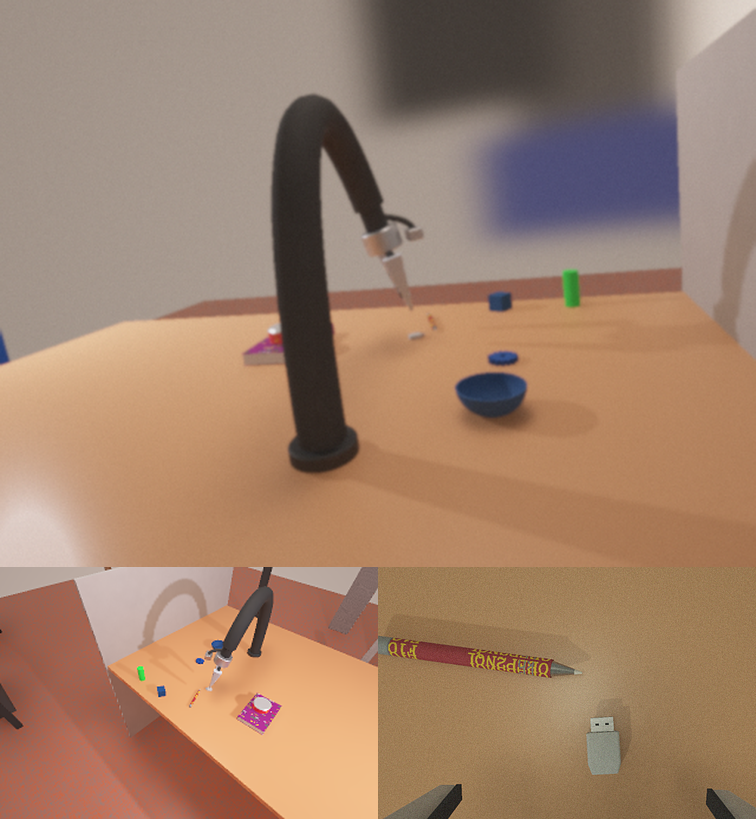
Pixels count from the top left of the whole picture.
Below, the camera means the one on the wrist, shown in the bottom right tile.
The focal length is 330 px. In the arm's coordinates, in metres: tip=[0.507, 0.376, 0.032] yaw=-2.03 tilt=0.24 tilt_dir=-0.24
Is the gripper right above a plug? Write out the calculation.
Plug: at (603, 746)
Going straight down, the gripper lands at: (590, 764)
Error right in the picture ≈ 0.007 m
Error up in the picture ≈ 0.010 m
Picture right, in the arm's axes = (cos(yaw), sin(yaw)) = (cos(-2.03), sin(-2.03)) = (-0.443, -0.896)
Picture up, in the arm's axes = (-sin(yaw), cos(yaw)) = (0.896, -0.443)
Move = error right · picture right + error up · picture up = 0.007 · (-0.443, -0.896) + 0.010 · (0.896, -0.443) = (0.006, -0.011) m
New position = tip + move = (0.507, 0.376) + (0.006, -0.011) = (0.513, 0.365) m
Length of the move = √(0.006² + (-0.011)²) = 0.013 m
Lined up (within 0.02 m)? 0.013 < 0.02, so yes
